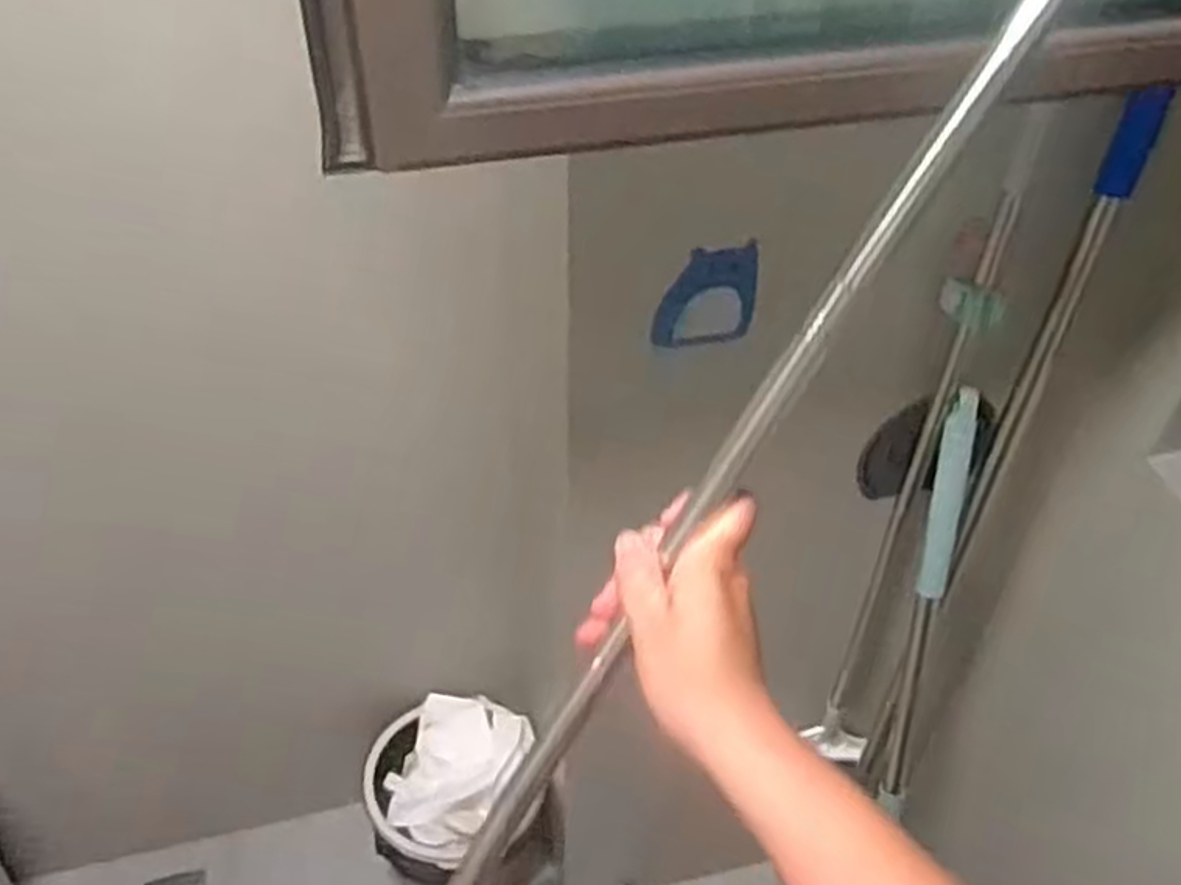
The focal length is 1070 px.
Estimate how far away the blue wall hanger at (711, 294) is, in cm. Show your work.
Endpoints: (704, 247), (704, 345)
Real size ≈ 8.0 cm
Size in the image = 345 - 247 = 98 px
Depth = focal length · real size / size in the image = 1070 · 8.0 / 98 = 87.3 cm
